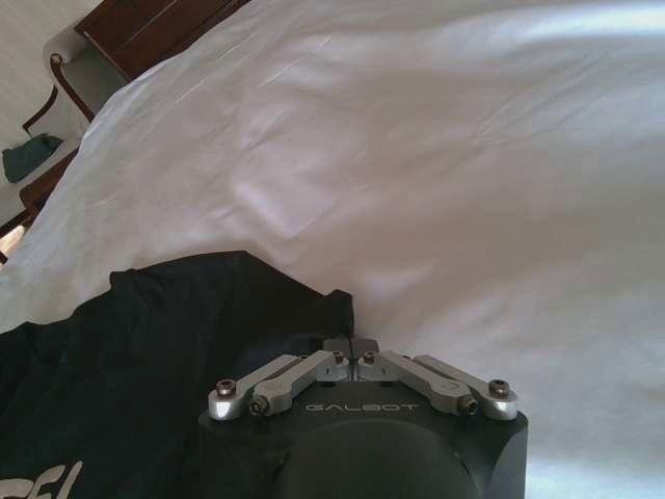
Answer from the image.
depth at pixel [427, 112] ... 36.1 cm.
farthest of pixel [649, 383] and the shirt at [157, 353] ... The shirt at [157, 353].
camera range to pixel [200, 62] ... 97.8 cm.
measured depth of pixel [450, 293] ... 23.3 cm.
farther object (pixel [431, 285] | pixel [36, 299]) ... Pixel [36, 299].
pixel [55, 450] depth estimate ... 33.8 cm.
